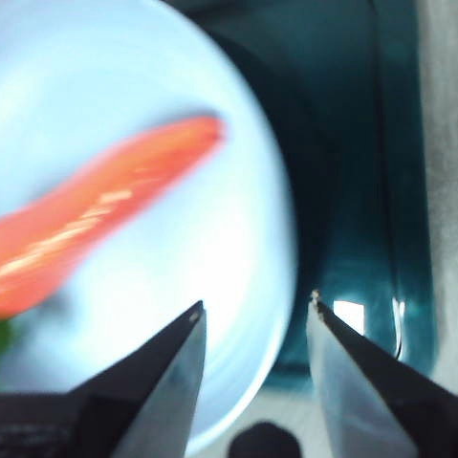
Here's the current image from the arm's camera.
Input: Give the distance from the end effector fingertips to the carrot. (in centimeters) Leave out the unit.
Output: 10.1
